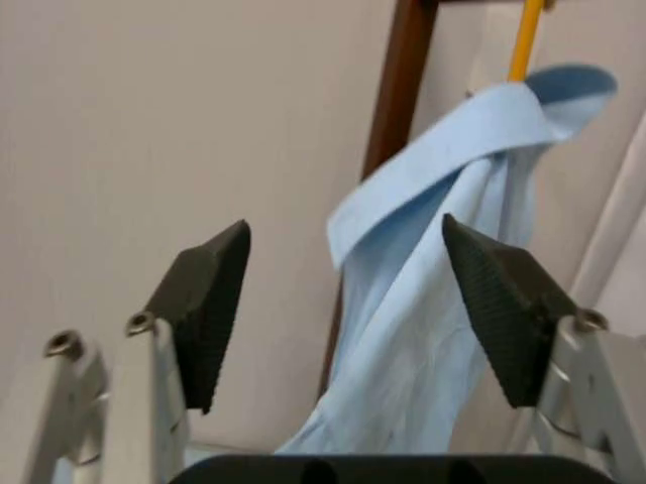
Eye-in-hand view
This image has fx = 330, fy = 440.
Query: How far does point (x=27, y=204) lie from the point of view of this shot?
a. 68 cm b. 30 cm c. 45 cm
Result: c.
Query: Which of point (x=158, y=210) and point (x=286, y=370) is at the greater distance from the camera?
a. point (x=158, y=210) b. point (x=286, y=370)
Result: b.
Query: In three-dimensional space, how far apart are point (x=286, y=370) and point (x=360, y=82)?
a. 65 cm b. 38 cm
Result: b.
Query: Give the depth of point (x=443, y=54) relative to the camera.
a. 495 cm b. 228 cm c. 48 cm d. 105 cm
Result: c.
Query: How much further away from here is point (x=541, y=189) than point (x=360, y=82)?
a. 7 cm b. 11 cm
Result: b.
